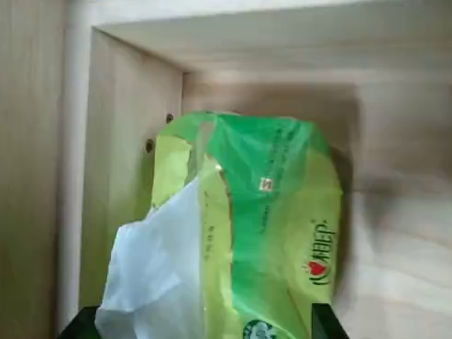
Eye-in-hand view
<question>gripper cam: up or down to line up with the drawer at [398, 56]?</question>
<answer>Up.</answer>
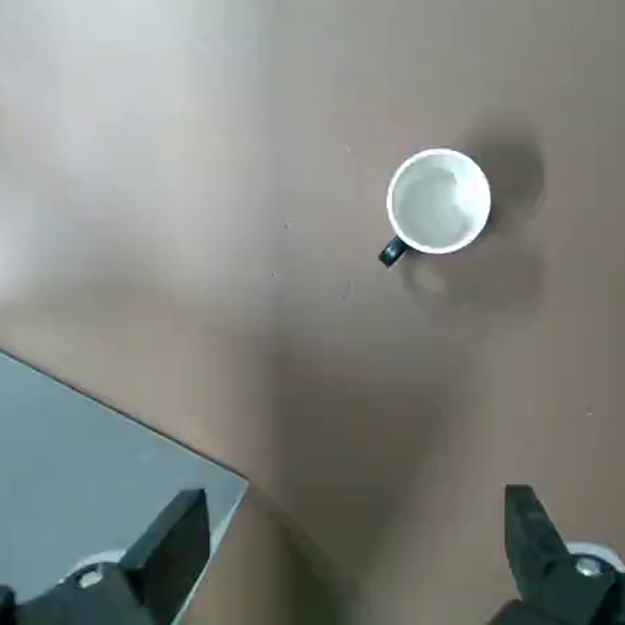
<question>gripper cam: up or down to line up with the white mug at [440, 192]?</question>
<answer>Up.</answer>
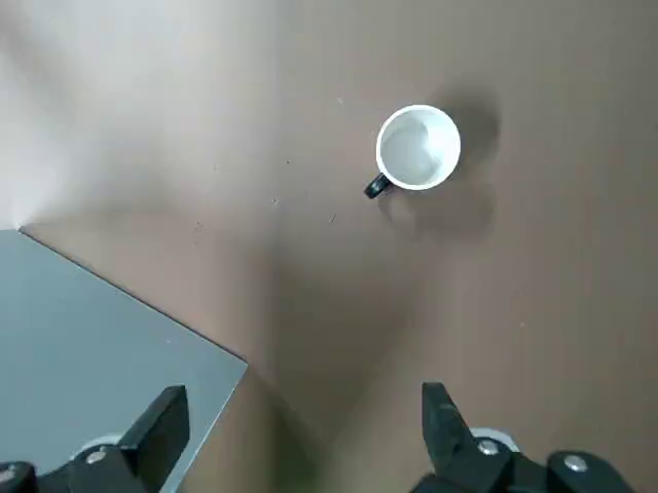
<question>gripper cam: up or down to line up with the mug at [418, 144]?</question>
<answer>Up.</answer>
